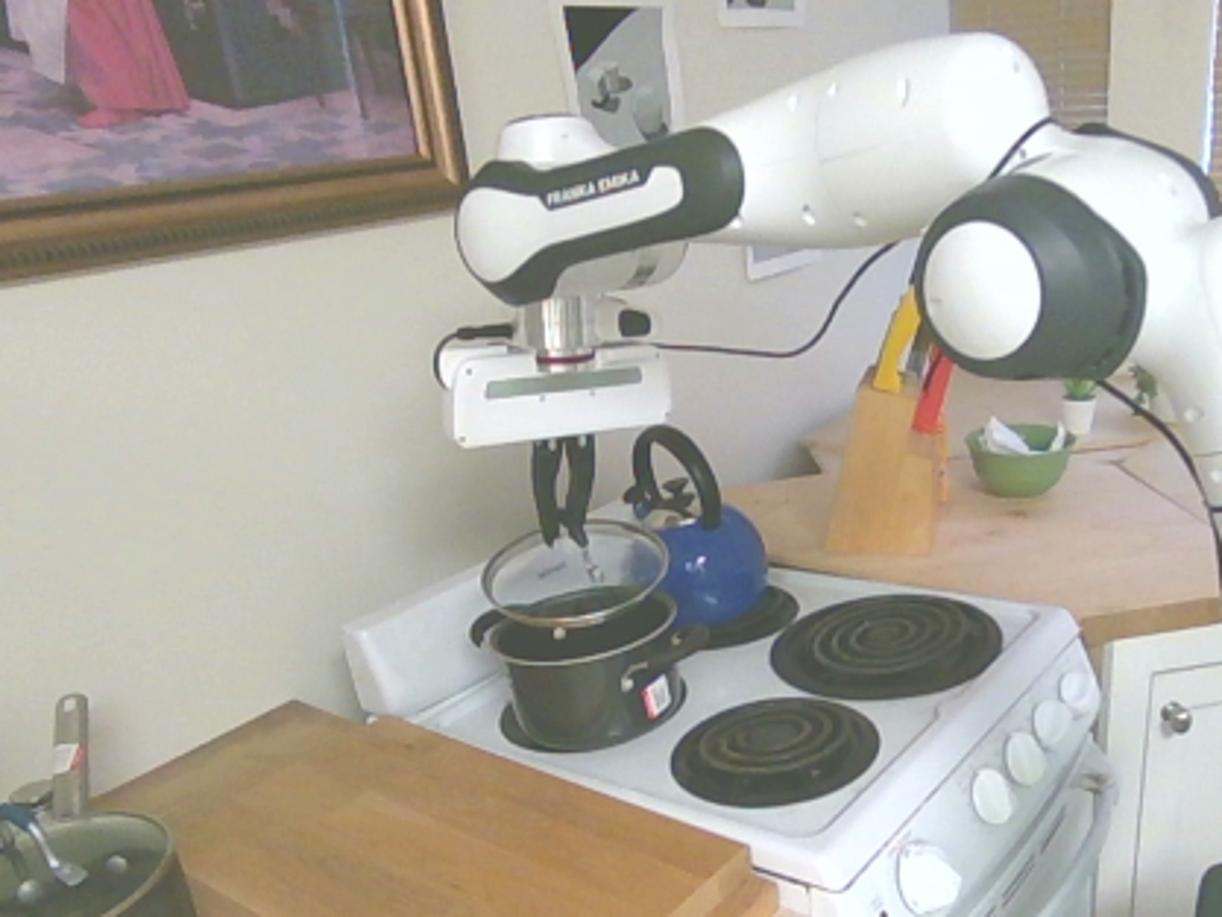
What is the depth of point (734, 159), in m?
0.702
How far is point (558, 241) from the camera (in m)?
0.782
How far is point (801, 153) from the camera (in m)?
0.693
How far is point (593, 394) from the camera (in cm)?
100.6
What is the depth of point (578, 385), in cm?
100.0
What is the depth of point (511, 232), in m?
0.797
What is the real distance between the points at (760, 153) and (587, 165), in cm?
12.4
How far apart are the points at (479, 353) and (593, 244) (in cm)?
22.1
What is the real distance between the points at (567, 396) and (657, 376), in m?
0.084
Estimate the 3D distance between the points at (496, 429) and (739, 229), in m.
0.332
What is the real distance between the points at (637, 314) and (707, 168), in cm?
29.2
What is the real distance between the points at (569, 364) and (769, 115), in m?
0.330
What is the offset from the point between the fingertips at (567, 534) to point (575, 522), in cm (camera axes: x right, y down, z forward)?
1.0, -1.0, -1.1
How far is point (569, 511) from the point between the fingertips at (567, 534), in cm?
2.4
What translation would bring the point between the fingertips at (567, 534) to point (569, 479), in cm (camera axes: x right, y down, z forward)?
0.7, -4.7, -2.7
